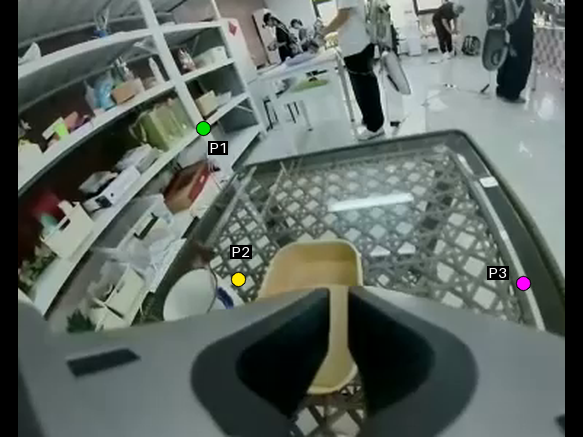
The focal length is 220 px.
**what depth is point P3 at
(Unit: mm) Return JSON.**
{"value_mm": 170}

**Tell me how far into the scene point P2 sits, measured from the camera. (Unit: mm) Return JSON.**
{"value_mm": 366}

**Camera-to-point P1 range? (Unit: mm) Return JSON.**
{"value_mm": 1644}

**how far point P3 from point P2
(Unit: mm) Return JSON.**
{"value_mm": 400}

